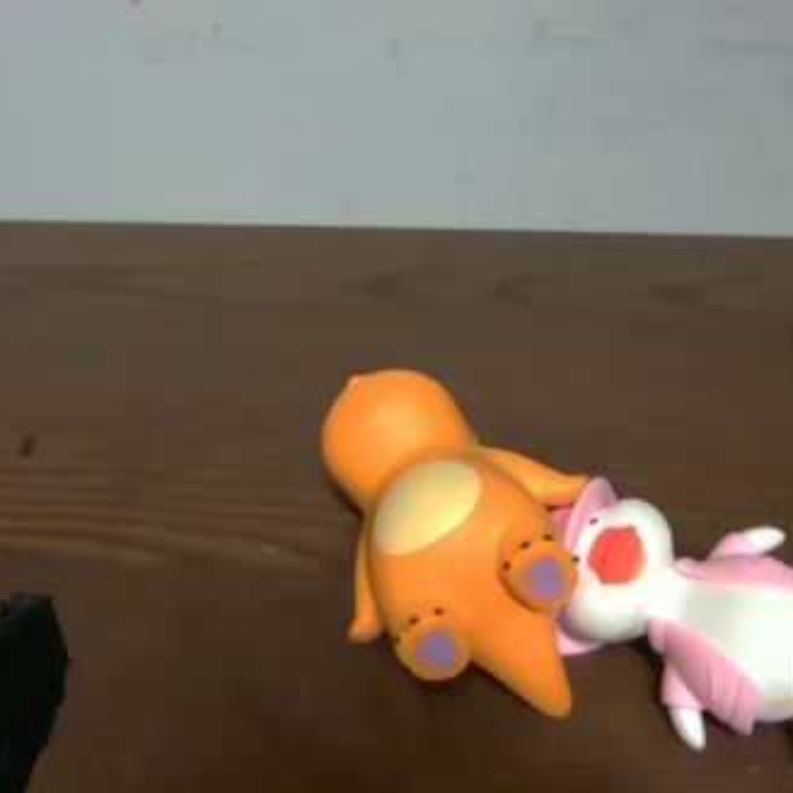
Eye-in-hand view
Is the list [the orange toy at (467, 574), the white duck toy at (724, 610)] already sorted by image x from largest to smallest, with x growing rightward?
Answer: no
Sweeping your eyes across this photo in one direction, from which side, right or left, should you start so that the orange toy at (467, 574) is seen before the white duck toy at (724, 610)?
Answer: left
